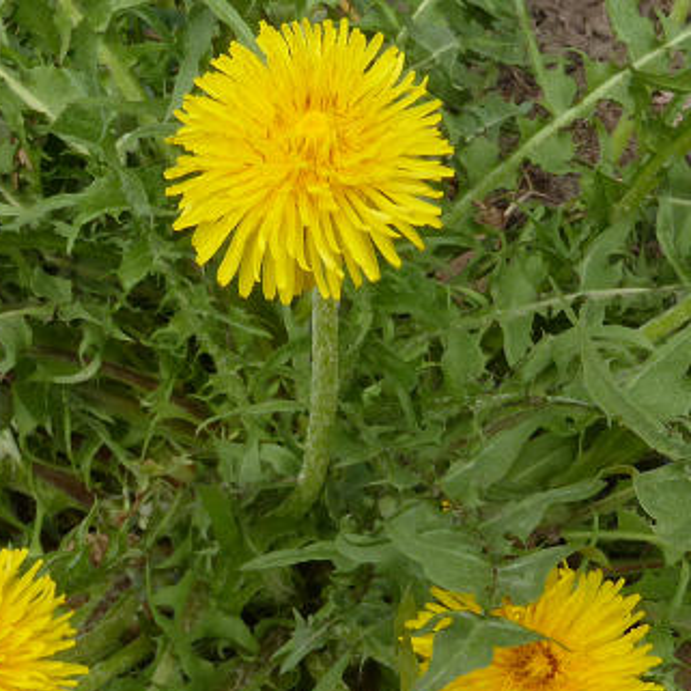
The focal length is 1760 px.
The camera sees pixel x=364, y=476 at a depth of 0.363 m.
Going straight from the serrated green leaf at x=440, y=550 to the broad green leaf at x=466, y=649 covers 0.022 m.
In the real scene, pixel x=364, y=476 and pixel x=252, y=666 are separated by 0.047 m, point to point.
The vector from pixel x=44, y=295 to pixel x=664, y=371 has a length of 0.140 m.
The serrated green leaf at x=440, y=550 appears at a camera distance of 0.301 m.
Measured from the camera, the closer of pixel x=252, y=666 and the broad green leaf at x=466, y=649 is the broad green leaf at x=466, y=649.
